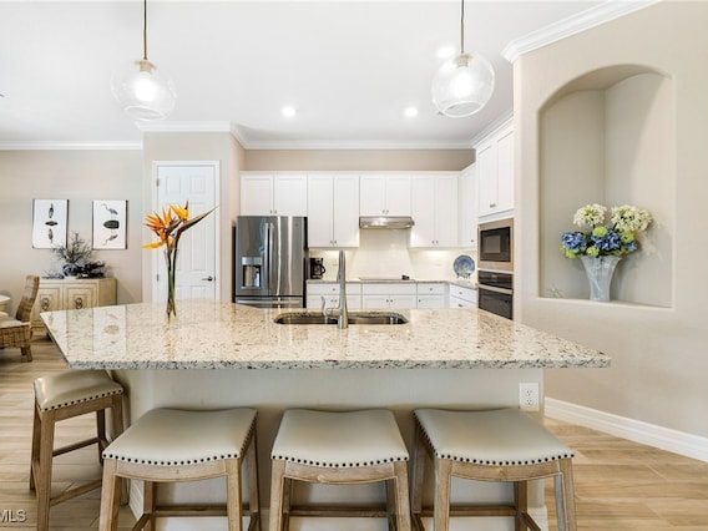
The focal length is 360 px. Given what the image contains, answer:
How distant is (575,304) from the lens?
2666 mm

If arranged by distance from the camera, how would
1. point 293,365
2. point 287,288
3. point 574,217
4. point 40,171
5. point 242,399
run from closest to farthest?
point 293,365 → point 242,399 → point 574,217 → point 287,288 → point 40,171

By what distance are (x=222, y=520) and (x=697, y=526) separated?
6.93 ft

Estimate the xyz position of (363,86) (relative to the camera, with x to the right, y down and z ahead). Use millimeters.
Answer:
(79, -1633, 3330)

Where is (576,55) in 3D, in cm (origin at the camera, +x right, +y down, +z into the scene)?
(154, -146, 260)

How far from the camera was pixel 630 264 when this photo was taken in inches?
106

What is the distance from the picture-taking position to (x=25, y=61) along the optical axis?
2.81 m

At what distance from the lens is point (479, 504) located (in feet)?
5.12

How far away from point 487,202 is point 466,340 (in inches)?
97.9

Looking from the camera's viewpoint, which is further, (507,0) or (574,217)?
(574,217)

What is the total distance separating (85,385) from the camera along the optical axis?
1613 mm

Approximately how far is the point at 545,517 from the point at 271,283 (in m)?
3.25

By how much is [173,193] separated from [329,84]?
7.36 ft

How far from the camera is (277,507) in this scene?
3.74 ft

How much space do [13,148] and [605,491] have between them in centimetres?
730

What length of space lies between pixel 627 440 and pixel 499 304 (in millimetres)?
1225

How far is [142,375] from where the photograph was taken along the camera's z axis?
1529mm

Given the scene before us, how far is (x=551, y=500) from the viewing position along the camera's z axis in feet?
5.97

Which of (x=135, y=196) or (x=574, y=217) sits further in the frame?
(x=135, y=196)

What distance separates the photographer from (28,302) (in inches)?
154

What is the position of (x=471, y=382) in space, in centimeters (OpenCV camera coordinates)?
(48, 48, 153)

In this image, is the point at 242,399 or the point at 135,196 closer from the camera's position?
the point at 242,399

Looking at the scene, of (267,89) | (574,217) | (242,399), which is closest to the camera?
(242,399)
